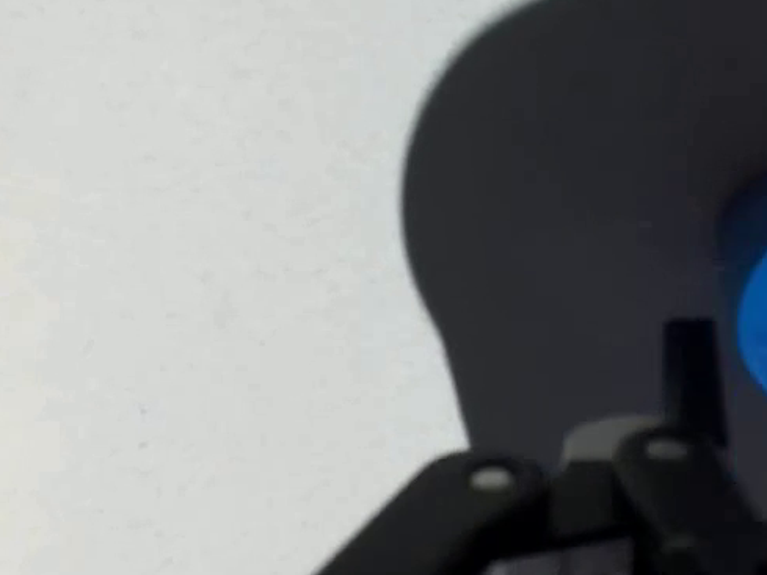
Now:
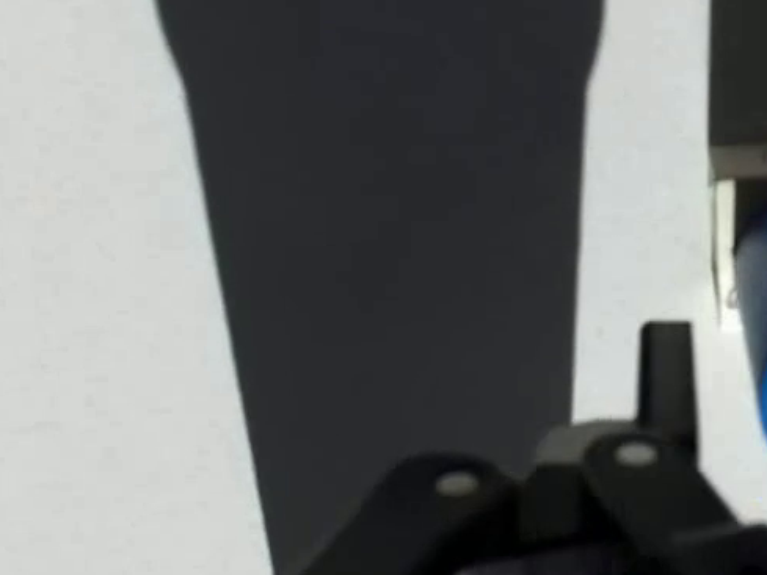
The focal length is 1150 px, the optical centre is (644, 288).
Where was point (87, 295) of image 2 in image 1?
hidden
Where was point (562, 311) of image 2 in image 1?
out of view
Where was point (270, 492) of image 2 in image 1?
out of view
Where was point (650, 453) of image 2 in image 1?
on the gripper
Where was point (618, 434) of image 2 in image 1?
on the gripper
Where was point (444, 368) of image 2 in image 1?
out of view
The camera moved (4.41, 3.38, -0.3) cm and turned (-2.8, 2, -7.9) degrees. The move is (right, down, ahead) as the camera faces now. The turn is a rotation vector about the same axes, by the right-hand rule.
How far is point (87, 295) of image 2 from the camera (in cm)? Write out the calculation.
In image 1: hidden, so can't triangulate
Depth ≈ 24.5 cm
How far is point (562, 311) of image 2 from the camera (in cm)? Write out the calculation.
In image 1: out of view, so can't triangulate
Depth ≈ 24.7 cm
